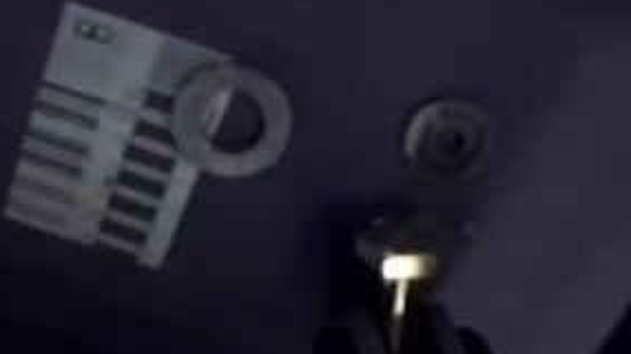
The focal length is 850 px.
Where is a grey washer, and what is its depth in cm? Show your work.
Position in the image: (222, 78)
Edge pixels: (171, 119), (291, 119)
Apparent size = 291 - 171 = 120 px
Real size ≈ 2.3 cm
Distance = focal length × real size / apparent size = 850 × 2.3 / 120 = 16.3 cm
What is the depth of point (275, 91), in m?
0.16
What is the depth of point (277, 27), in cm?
15.5
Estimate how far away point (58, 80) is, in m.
0.16
